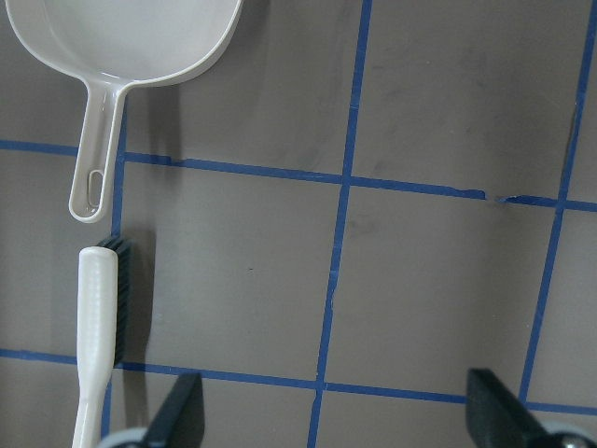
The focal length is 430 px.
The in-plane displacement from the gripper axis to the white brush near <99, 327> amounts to 216 mm left and 71 mm down.
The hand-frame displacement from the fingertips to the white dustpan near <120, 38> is 200 mm left, 223 mm up and 308 mm forward.
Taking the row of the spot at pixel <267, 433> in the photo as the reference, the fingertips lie above it.
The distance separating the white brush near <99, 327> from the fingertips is 352 mm.
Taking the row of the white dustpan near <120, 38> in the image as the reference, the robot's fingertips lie below it.
